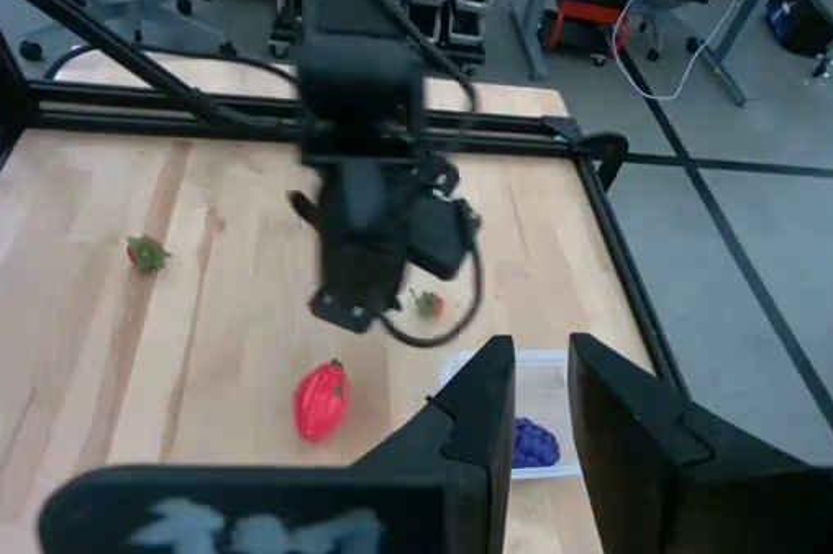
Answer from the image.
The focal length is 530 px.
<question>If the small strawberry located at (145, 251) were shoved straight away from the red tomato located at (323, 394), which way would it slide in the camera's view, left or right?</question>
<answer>left</answer>
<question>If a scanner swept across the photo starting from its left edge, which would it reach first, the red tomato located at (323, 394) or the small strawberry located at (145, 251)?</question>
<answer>the small strawberry</answer>
